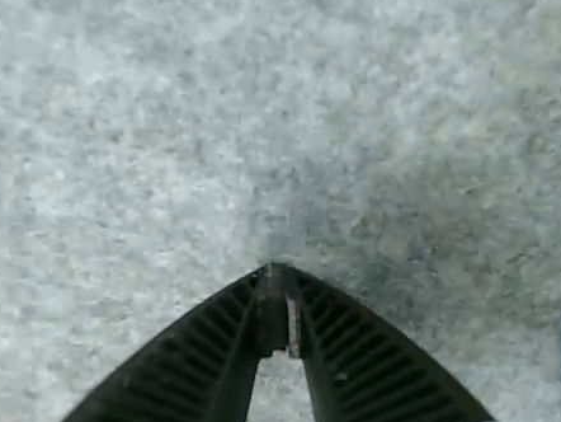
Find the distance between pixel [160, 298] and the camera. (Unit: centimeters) Close to 12.2 centimeters.
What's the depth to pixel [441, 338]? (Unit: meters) Close to 0.122 meters.
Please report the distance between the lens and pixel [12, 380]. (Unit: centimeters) Around 13.3 centimeters.
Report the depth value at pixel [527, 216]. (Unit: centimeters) That's 11.0 centimeters.
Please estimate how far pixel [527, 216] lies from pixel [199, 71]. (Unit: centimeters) I get 6.7 centimeters.
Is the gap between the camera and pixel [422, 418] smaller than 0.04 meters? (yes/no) No.
